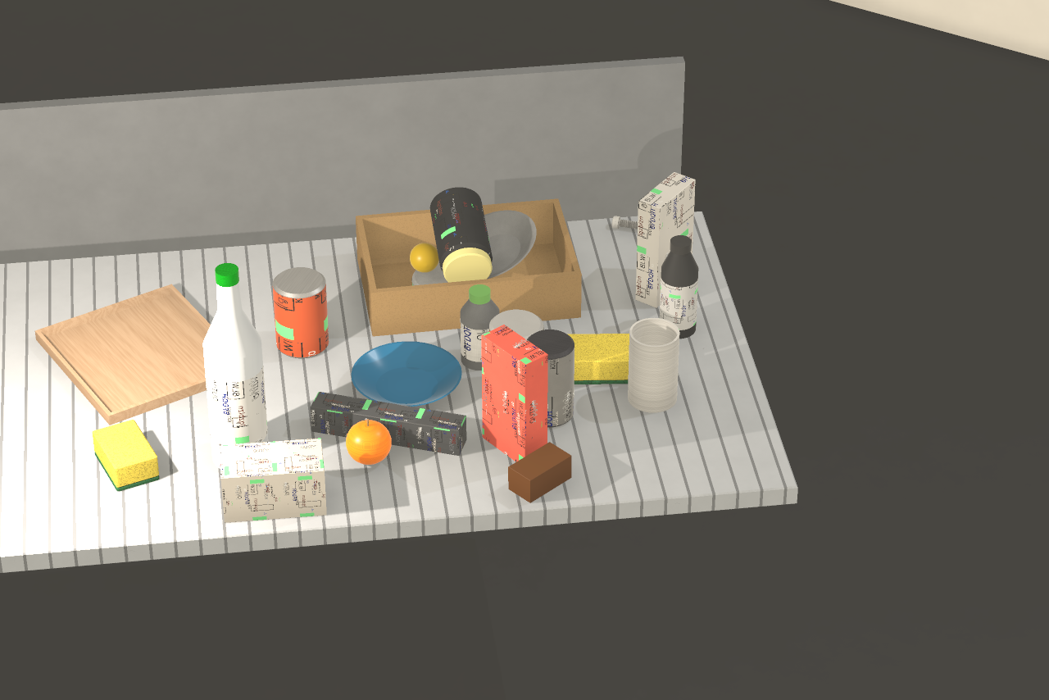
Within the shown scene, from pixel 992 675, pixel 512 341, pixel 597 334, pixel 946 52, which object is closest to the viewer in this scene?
pixel 512 341

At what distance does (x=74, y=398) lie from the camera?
3837 mm

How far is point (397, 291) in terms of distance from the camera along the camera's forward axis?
3918mm

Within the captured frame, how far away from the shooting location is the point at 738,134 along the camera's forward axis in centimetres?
579.0

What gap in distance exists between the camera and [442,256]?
3.940 metres

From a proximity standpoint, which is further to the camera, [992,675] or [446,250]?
[992,675]

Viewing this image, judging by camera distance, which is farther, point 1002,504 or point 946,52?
point 946,52

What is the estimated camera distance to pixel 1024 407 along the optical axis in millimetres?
5025

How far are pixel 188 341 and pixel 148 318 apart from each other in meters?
0.084

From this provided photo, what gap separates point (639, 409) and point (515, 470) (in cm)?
25.0

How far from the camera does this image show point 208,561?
467.9cm

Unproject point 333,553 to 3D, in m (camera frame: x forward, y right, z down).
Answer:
(4.694, -0.321, 0.343)

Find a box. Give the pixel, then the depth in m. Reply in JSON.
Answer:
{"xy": [514, 393], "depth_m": 3.658}

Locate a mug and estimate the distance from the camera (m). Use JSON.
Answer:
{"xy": [653, 365], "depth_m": 3.764}

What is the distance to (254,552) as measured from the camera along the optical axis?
4696 mm

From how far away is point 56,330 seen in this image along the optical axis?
395.3 cm

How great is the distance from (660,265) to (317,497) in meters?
0.666

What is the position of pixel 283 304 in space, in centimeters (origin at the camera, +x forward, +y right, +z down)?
(386.1, -33.3, -6.3)

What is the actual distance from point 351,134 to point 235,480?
0.896 metres
